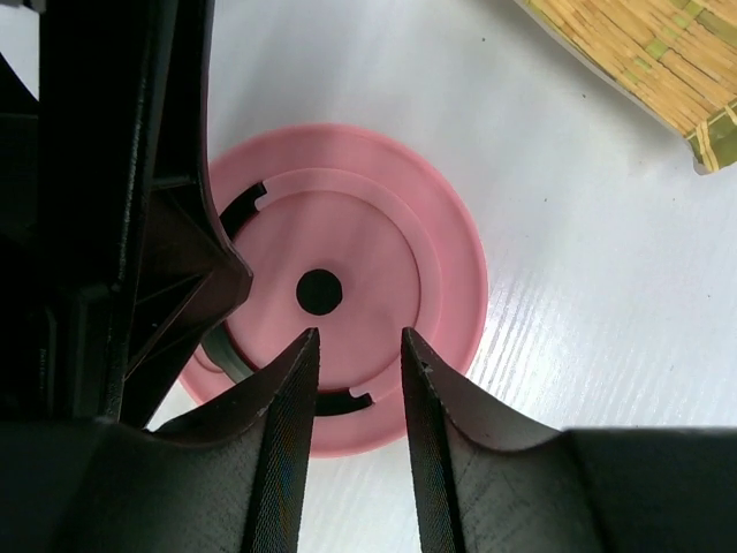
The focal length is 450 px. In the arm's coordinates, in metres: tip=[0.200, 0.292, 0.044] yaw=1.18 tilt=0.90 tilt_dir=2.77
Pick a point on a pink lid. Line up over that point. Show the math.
Pink lid: pixel (362, 250)
Spot straight below the gripper: (358, 337)
Gap right in the image ≈ 0.001 m
Gap up in the image ≈ 0.031 m
Image right, in the arm's axes = (cos(yaw), sin(yaw)) = (cos(1.18), sin(1.18)) = (0.381, 0.925)
Image up, in the arm's axes = (-sin(yaw), cos(yaw)) = (-0.925, 0.381)
Move = gap right × image right + gap up × image up = 0.001 × (0.381, 0.925) + 0.031 × (-0.925, 0.381) = (-0.028, 0.013) m
Target = tip + move = (0.200, 0.292) + (-0.028, 0.013) = (0.172, 0.305) m
Length of the move = √((-0.028)² + 0.013²) = 0.031 m
Lined up before the move (within 0.02 m)? 0.031 ≥ 0.02, so no
